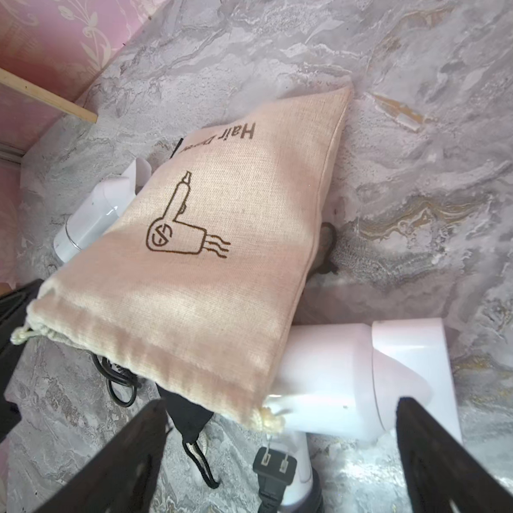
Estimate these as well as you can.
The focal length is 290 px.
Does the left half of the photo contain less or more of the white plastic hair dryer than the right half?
More.

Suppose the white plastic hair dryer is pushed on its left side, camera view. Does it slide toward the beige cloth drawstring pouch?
Yes.

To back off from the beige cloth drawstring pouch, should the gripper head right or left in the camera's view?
Right.

